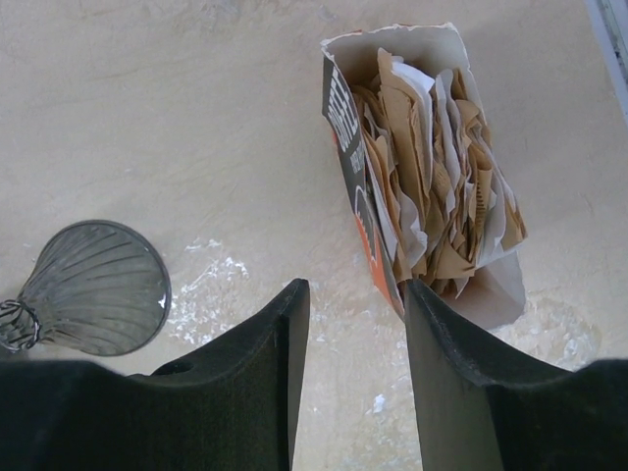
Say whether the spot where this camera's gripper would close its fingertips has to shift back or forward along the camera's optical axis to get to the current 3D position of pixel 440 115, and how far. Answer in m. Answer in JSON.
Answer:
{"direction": "forward", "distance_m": 0.021}

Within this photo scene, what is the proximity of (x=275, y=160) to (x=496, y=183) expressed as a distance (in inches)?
7.53

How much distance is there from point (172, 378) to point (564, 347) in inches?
12.86

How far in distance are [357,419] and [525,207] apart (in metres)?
0.210

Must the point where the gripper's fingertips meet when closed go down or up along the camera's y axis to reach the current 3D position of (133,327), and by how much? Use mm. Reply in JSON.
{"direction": "down", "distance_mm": 54}

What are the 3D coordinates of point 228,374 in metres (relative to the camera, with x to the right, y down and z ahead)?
(-0.013, 0.022, 0.069)

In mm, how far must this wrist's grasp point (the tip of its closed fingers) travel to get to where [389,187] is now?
41

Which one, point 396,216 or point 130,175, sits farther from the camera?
point 130,175

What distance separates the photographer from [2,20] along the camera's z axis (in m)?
0.338

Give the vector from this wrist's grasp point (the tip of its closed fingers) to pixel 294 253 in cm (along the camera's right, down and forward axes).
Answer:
(-2.8, -0.4, 17.9)

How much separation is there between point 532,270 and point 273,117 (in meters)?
0.223

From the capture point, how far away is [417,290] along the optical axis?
124mm

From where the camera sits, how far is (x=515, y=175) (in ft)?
0.972

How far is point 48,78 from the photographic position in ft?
1.110

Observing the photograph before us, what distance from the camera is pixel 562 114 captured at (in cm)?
28.6

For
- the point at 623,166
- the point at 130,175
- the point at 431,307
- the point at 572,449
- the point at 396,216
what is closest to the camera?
the point at 572,449

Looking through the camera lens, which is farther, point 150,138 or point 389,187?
point 150,138

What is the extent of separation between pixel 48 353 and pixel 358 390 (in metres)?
0.254

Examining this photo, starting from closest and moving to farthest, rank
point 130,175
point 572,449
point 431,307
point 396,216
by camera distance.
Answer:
point 572,449, point 431,307, point 396,216, point 130,175

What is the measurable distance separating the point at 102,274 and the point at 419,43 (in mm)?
291

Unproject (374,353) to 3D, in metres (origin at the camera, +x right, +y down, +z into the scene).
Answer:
(0.047, 0.092, 0.328)

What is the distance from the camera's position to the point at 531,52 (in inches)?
11.22

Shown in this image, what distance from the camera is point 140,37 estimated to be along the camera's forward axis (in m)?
0.325

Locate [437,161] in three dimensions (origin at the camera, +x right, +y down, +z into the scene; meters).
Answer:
(0.048, -0.029, 0.163)

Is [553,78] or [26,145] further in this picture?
[26,145]

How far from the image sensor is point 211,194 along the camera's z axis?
33.1cm

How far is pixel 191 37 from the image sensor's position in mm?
319
